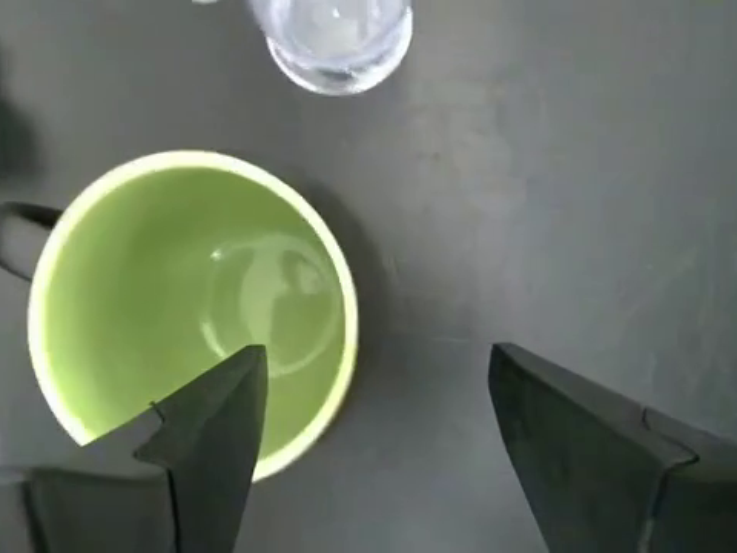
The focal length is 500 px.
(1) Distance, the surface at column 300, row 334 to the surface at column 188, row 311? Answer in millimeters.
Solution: The direct distance between the surface at column 300, row 334 and the surface at column 188, row 311 works out to 51 millimetres.
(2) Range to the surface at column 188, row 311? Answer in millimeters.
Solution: In camera coordinates, the surface at column 188, row 311 has a depth of 201 millimetres.
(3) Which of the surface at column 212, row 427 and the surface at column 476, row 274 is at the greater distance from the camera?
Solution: Of the surface at column 212, row 427 and the surface at column 476, row 274, the more distant from the viewpoint is the surface at column 476, row 274.
